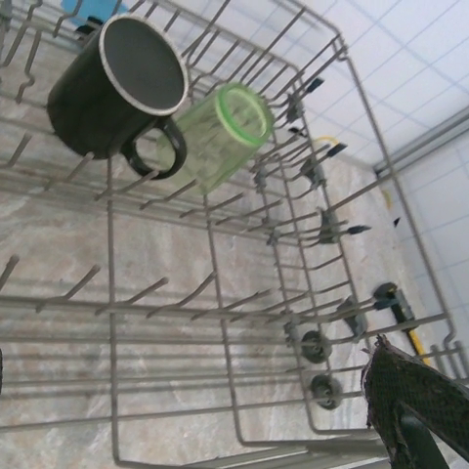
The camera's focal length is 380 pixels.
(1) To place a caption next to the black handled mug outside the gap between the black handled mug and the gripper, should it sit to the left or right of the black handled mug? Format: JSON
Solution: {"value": "left"}
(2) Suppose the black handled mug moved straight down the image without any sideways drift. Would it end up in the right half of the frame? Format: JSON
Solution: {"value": "no"}
